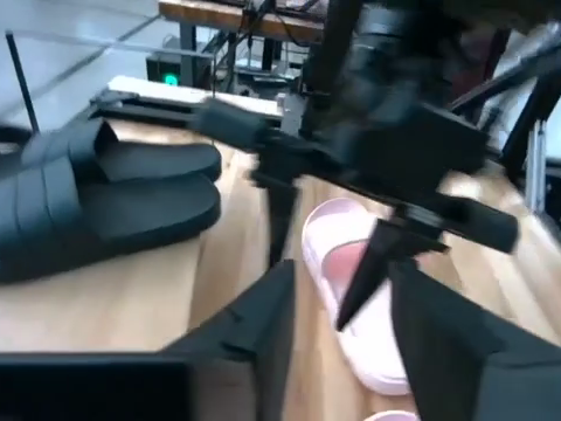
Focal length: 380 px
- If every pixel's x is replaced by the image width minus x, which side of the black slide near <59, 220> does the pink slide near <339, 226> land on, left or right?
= left
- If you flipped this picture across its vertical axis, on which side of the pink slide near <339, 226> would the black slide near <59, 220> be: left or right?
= right
